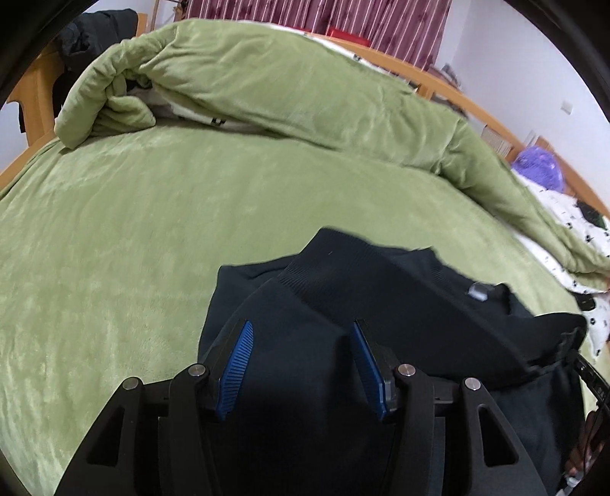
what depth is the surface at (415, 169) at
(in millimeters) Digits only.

418

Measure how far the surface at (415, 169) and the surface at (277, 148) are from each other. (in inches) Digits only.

11.2

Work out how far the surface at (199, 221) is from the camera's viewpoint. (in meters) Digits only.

0.219

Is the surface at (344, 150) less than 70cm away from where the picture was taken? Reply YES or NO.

YES

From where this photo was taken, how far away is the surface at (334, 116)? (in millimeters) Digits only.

378

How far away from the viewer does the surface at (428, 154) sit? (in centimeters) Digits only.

40.5

